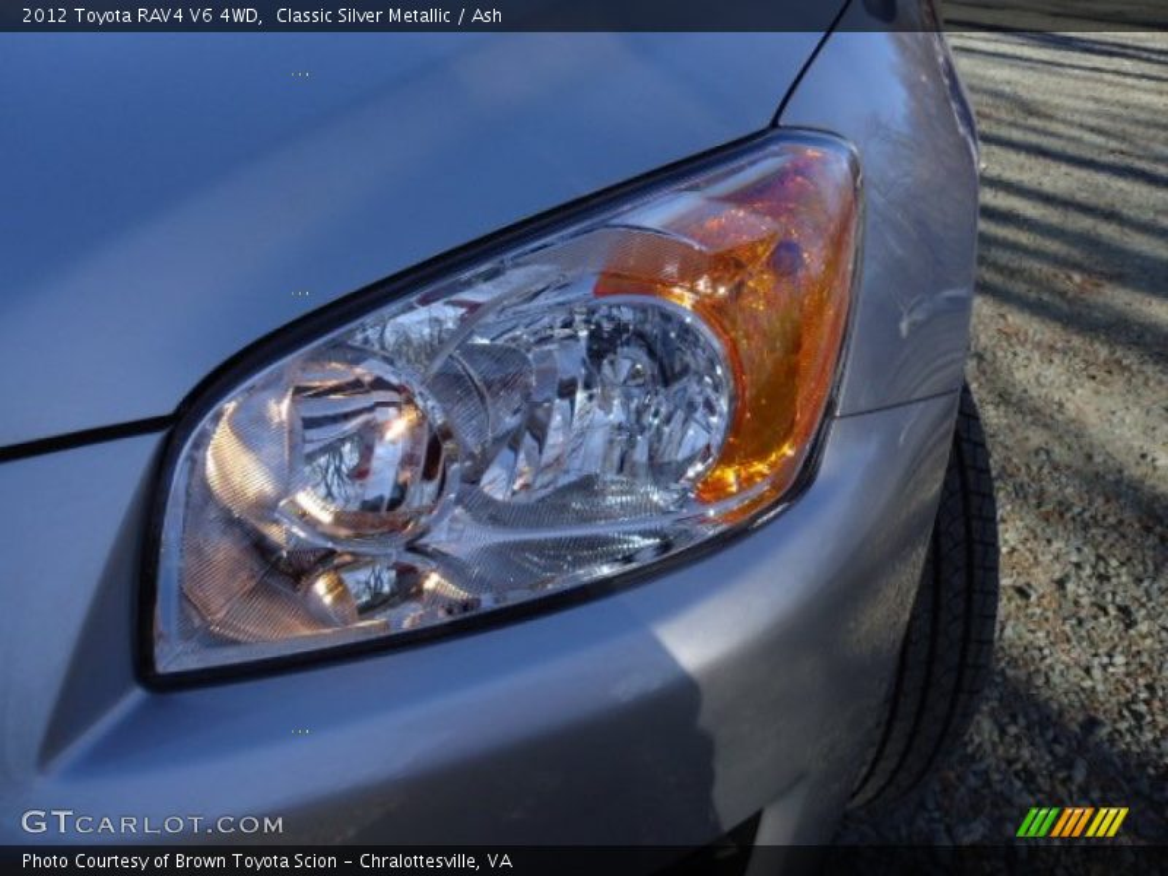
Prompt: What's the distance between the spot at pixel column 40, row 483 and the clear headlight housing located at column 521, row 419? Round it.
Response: ~32 cm

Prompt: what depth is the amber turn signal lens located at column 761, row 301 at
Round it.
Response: ~125 cm

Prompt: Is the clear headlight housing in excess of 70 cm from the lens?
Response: yes

